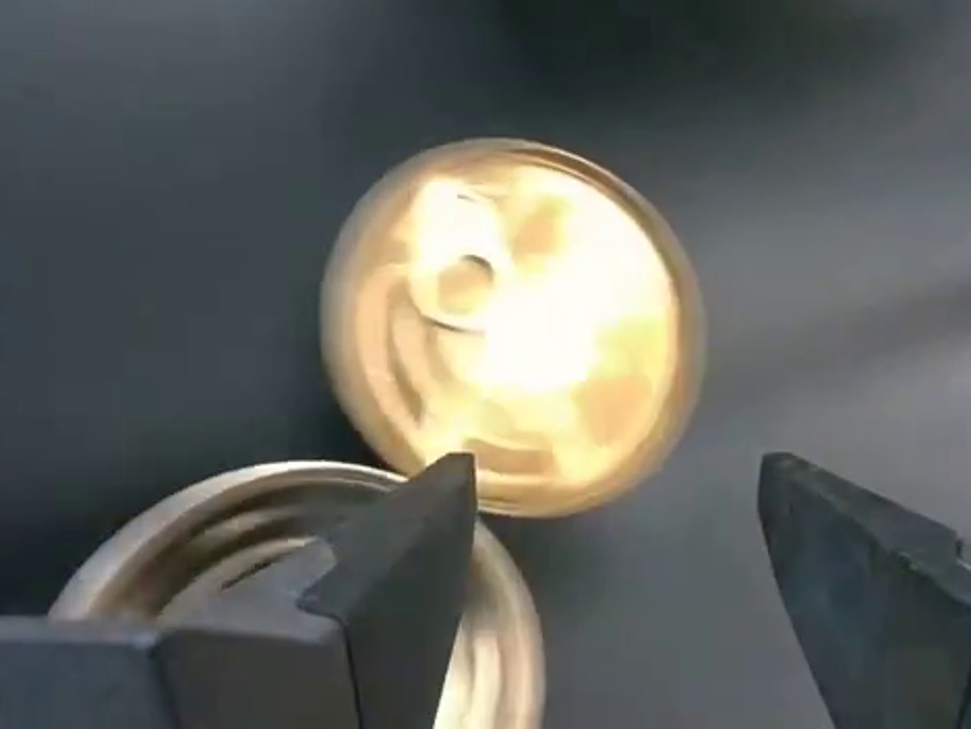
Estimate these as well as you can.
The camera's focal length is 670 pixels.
Looking at the image, is the gold tin at (x=247, y=514) situated on the gripper's left or right? Answer in a sentence.

Measured against the claw, the gold tin at (x=247, y=514) lies left.

how much do we shift the wrist sideways to center the fingers on the gold-lidded can at (x=514, y=322)
Use centimeters. Answer in a sentence.

Centering the tool tip on the gold-lidded can at (x=514, y=322) calls for a sideways translation of 2.0 cm left.

Tell me whether the gold tin at (x=247, y=514) is above or below the gripper axis in the wrist view, and how far. Use centimeters. Answer in a sentence.

In the tool frame, the gold tin at (x=247, y=514)'s up/down displacement from the approach line is 1.3 cm down.

To aim straight at the gold-lidded can at (x=514, y=322), how far up or down in the gripper's own frame should the gripper travel (centimeters)? Answer in a sentence.

For the arm to point straight at the gold-lidded can at (x=514, y=322), its up/down shift in the gripper's own frame is 1.3 cm up.

how far till the fingertips are even with the gold tin at (x=247, y=514)
Use centimeters. Answer in a sentence.

Only counting the approach direction, the gold tin at (x=247, y=514) is forward of the fingertip plane by 0.9 cm.

